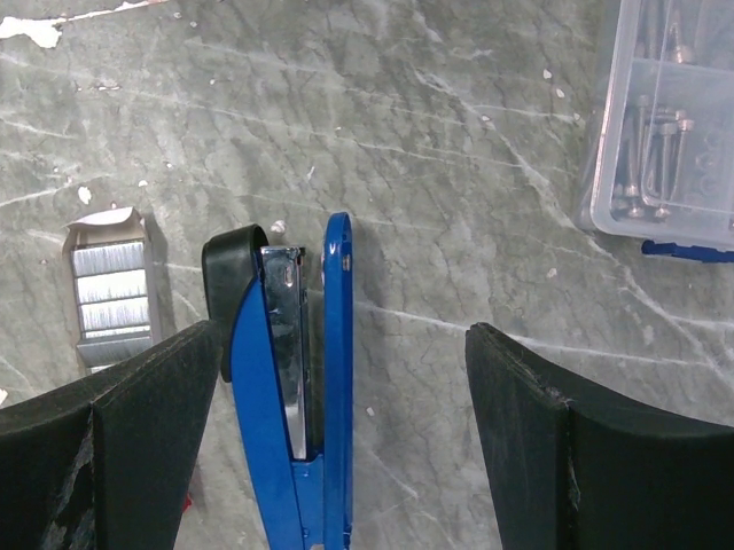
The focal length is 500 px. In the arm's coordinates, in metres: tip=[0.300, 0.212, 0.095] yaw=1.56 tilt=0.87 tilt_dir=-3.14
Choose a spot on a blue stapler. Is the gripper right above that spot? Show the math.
Blue stapler: at (293, 394)
Where the gripper would land: (350, 317)
Error right in the image ≈ -0.025 m
Error up in the image ≈ -0.033 m
Image right, in the arm's axes = (cos(yaw), sin(yaw)) = (cos(1.56), sin(1.56)) = (0.011, 1.000)
Image up, in the arm's axes = (-sin(yaw), cos(yaw)) = (-1.000, 0.011)
Move = error right × image right + error up × image up = -0.025 × (0.011, 1.000) + (-0.033) × (-1.000, 0.011) = (0.033, -0.025) m
Target = tip + move = (0.300, 0.212) + (0.033, -0.025) = (0.333, 0.187) m
Length of the move = √(0.033² + (-0.025)²) = 0.041 m
Lined up (within 0.02 m)? 0.041 ≥ 0.02, so no
